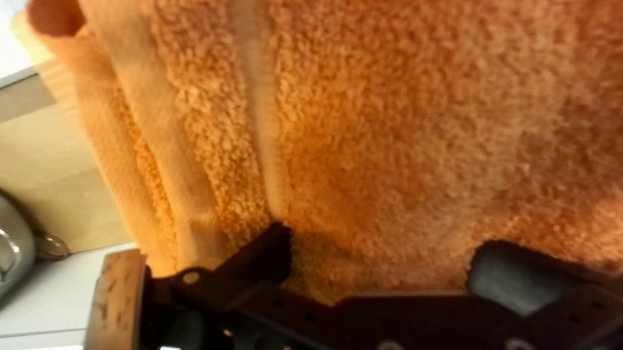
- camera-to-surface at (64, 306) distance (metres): 0.252
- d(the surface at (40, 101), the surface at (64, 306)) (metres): 0.142
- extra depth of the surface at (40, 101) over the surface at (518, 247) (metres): 0.118
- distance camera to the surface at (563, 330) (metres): 0.071
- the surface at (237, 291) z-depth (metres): 0.094
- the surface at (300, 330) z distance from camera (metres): 0.076
